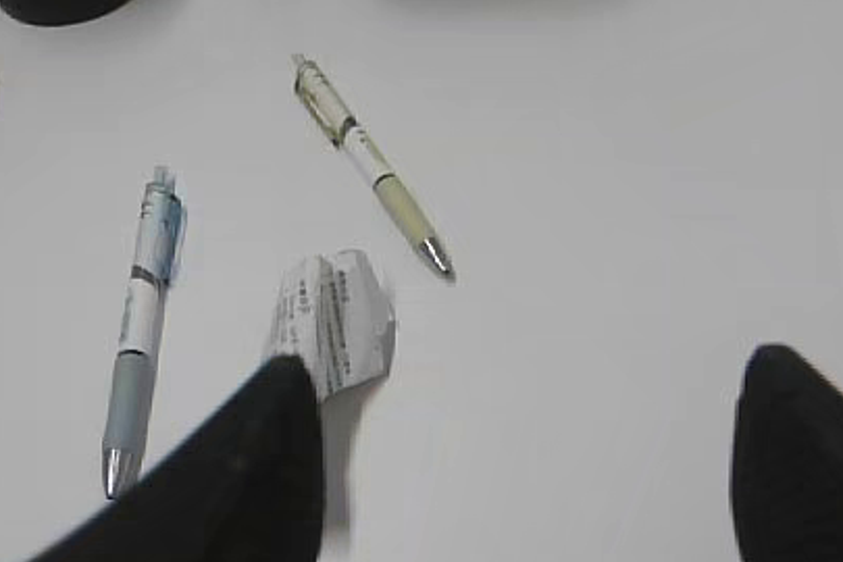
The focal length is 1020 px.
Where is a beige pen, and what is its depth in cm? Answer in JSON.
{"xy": [317, 92], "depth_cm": 46.0}
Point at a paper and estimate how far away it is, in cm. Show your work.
Position in the image: (331, 315)
Endpoints: (300, 265), (351, 386)
Span in pixels = sqrt((351 - 300)^2 + (386 - 265)^2) = 131 px
Actual span: about 4.8 cm
Distance from the camera = focal length * actual span / span in pixels = 1020 * 4.8 / 131 = 37.4 cm
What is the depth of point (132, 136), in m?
0.456
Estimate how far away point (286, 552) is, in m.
0.105
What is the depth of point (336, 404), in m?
0.373
